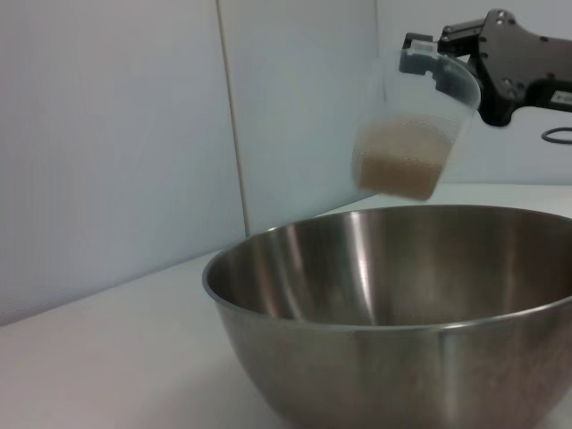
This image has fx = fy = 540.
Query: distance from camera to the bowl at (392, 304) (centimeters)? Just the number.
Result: 40.2
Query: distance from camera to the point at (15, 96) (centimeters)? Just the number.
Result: 53.5
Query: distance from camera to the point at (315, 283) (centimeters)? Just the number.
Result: 40.2
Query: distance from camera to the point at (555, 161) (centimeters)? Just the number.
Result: 83.0
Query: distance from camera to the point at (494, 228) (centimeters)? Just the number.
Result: 37.3
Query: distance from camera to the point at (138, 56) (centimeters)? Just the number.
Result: 62.5
